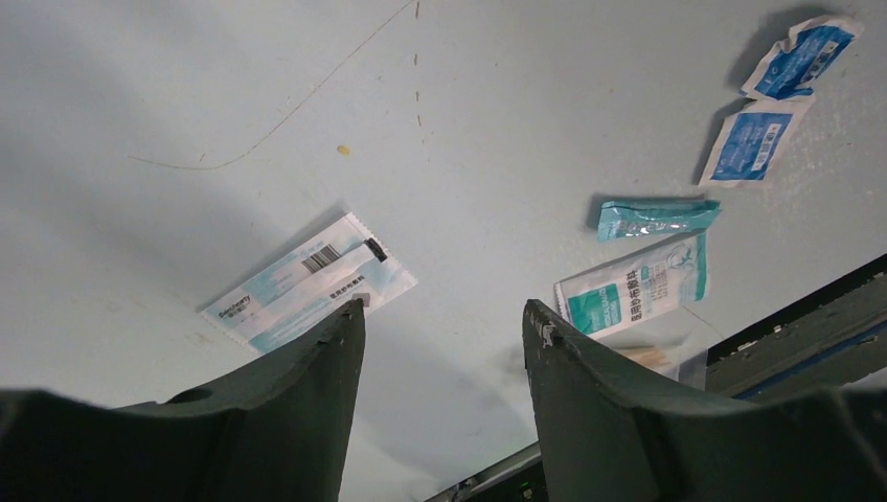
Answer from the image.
Q: Pushing a blind up over this picture from the bottom, which disappears first: the blue-white packet at column 799, row 58 or the white-blue packet at column 749, row 146?
A: the white-blue packet
Q: If the camera swivels sideways, in which direction, left or right, is the white-blue packet at column 749, row 146 lost before it is ever centred?
A: left
Q: Which side of the image centre has room free of the white-blue packet at column 749, row 146, right or left?
A: left
Q: I want a half-size crop that excludes the blue-white packet at column 799, row 58. Which half do I discard, right or left?
A: right
